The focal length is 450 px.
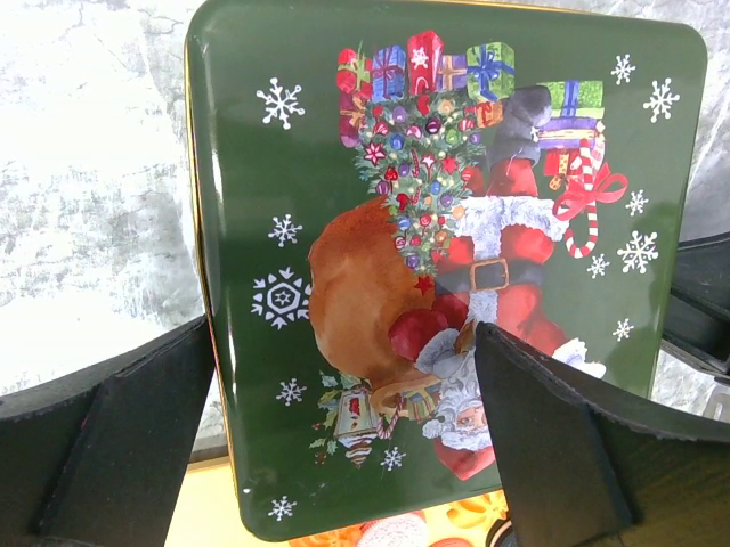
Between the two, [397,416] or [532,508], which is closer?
[532,508]

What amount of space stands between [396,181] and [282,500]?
0.110m

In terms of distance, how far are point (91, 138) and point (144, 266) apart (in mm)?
50

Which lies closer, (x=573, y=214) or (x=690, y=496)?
(x=690, y=496)

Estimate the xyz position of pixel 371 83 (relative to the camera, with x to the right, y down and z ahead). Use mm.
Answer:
(2, -54, 124)

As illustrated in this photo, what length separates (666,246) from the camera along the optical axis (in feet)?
0.555

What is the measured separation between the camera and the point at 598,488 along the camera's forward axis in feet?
0.235

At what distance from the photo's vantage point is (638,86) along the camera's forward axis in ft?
0.486

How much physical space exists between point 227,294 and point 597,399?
0.313 ft

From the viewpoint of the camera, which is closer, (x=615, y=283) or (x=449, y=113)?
(x=449, y=113)

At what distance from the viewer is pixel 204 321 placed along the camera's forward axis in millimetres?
139

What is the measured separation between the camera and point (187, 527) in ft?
0.692

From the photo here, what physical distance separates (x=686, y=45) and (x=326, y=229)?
0.137 metres

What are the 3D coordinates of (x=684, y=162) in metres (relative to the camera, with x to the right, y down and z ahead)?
(0.118, -0.042, 0.162)

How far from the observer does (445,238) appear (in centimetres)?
14.1

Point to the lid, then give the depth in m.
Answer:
(456,171), 0.137 m

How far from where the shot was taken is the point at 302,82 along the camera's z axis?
0.119 m

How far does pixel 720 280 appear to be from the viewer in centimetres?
20.5
